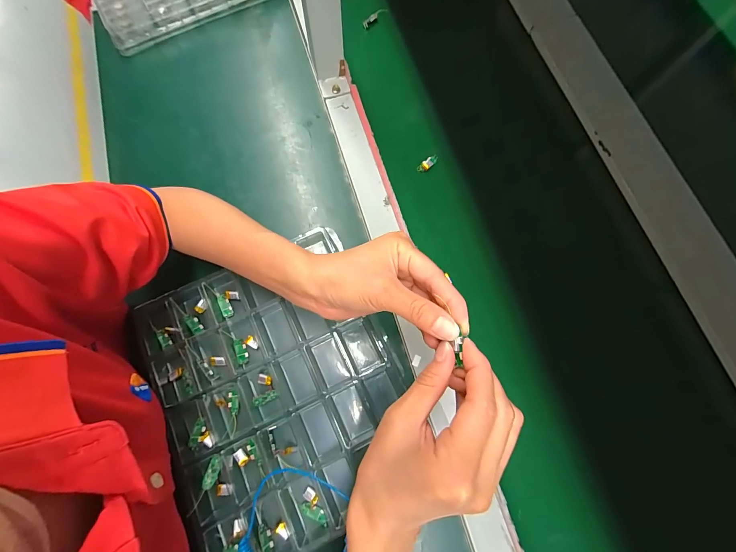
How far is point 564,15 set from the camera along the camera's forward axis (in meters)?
0.513

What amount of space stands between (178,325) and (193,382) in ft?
0.215

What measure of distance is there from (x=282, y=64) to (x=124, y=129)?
23.8 centimetres

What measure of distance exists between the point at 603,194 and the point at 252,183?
1.944 feet

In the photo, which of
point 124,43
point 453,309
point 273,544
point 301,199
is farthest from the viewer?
point 124,43

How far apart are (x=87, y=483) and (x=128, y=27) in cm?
57.9

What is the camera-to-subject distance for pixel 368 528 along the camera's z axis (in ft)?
0.653

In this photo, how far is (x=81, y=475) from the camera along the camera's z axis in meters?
0.185

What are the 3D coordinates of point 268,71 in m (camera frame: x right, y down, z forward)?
(-0.147, -0.301, 0.474)

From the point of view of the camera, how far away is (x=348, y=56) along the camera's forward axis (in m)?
0.519

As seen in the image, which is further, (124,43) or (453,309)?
(124,43)

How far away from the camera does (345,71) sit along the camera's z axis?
0.459 metres

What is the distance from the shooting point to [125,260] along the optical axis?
0.910ft

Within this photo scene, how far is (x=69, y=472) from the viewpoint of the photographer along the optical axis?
0.593 ft

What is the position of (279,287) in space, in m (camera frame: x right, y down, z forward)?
(-0.072, 0.009, 0.264)

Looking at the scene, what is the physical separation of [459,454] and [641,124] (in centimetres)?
67.2

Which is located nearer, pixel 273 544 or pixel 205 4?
pixel 273 544

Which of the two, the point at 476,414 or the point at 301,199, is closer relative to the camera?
the point at 476,414

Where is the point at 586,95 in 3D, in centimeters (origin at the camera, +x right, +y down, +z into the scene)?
(39.1, -32.1, 57.3)

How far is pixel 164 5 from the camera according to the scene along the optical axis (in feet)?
1.513

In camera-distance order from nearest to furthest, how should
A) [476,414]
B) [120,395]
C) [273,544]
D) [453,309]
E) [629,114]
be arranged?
[476,414]
[453,309]
[120,395]
[273,544]
[629,114]

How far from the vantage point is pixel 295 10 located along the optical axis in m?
0.516

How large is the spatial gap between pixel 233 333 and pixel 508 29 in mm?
725
